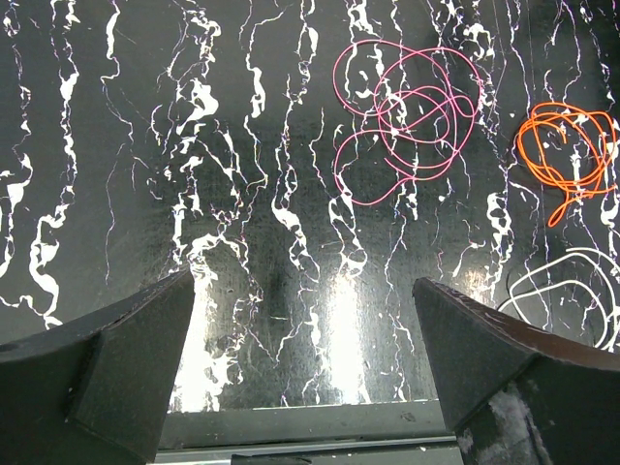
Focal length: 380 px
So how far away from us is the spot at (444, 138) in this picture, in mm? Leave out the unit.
390
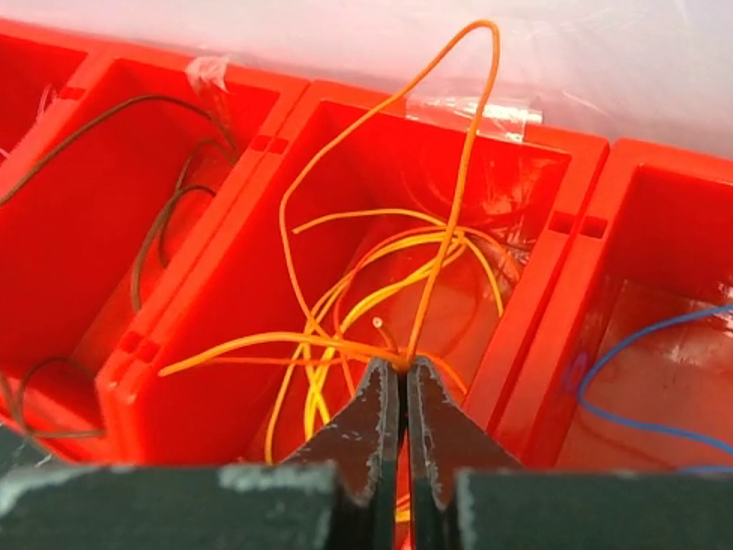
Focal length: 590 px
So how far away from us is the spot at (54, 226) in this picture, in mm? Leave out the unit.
288
